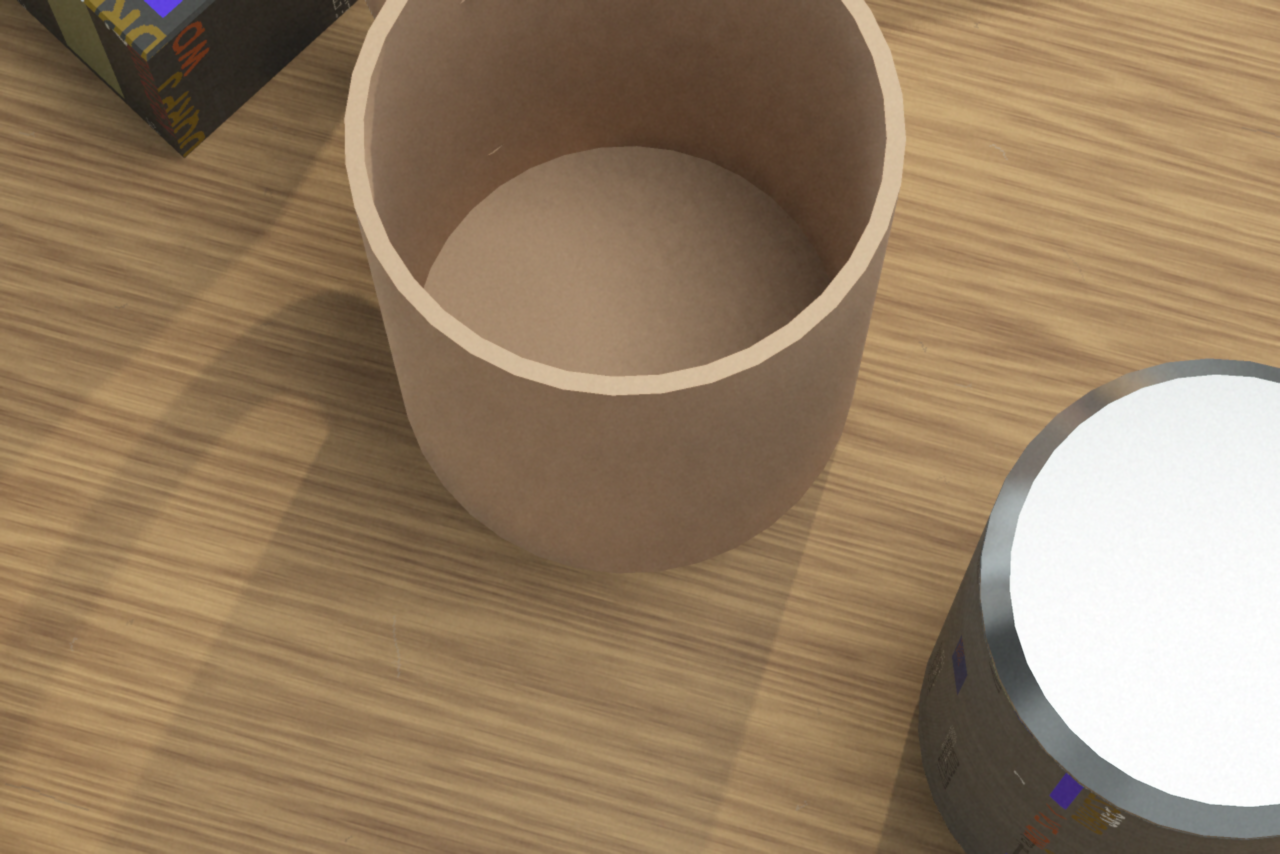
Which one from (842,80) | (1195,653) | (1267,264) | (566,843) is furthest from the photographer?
(1267,264)

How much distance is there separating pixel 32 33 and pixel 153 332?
0.069 m

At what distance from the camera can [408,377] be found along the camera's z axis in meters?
0.500

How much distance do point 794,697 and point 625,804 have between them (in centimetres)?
3.7

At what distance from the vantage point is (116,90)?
569mm

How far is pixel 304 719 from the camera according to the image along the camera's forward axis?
535 millimetres

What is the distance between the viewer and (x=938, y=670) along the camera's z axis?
495 millimetres

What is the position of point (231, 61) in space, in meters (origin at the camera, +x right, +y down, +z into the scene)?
(-0.078, -0.070, 0.553)

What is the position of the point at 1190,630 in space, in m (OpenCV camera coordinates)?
(0.081, 0.030, 0.427)

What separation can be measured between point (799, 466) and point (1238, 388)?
10.5cm

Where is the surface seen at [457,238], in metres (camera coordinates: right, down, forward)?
(-0.035, -0.036, 0.559)

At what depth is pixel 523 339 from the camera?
1.815 feet

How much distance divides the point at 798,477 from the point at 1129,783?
0.124 m

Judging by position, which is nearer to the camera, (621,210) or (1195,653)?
(1195,653)

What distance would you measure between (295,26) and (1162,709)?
9.20 inches

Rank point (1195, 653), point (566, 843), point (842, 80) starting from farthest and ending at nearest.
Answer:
point (566, 843)
point (842, 80)
point (1195, 653)

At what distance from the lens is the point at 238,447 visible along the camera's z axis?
1.807ft

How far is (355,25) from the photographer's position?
57.7 centimetres

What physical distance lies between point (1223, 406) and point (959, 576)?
0.373 feet

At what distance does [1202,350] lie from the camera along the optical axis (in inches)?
21.92

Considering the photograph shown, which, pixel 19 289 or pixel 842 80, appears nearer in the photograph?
pixel 842 80

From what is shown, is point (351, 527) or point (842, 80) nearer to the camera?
point (842, 80)

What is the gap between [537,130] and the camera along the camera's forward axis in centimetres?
54.8
